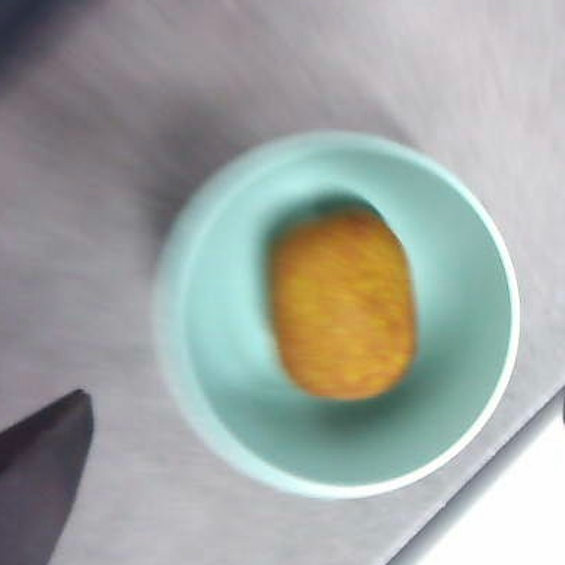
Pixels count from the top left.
<question>By how much, and which way, is the golden oval fruit off to the side of the gripper?</question>
<answer>Right by 0.003 meters.</answer>
<question>Would a 0.078 meters advance of the TCP along its approach vector fall short of the golden oval fruit?</question>
<answer>Yep.</answer>
